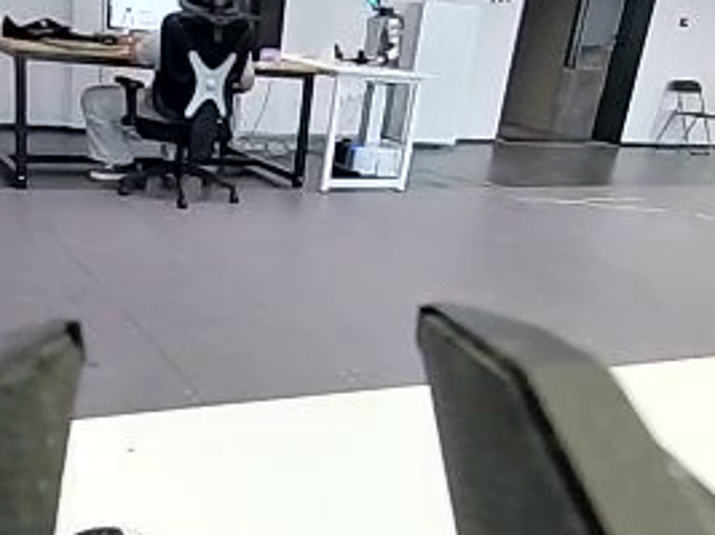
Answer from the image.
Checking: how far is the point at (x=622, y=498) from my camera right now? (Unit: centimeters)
Around 6.6 centimeters.
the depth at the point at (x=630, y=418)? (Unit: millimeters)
Around 73 millimeters.
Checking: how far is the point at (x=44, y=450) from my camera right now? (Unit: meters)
Around 0.081 meters.
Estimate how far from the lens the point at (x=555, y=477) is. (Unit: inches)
Around 2.7 inches.
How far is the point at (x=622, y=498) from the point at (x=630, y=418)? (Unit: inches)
Around 0.3 inches.
